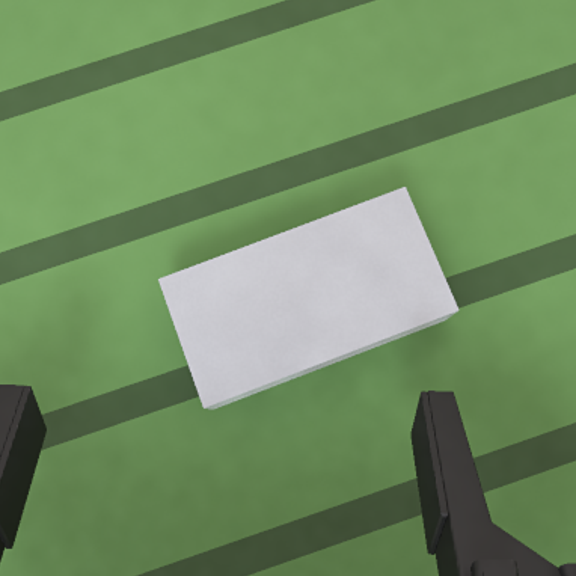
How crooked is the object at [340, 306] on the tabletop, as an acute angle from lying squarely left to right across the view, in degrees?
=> About 21 degrees
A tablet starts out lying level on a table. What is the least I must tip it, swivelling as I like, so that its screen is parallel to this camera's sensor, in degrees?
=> About 11 degrees
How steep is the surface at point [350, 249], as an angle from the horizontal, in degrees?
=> About 0 degrees
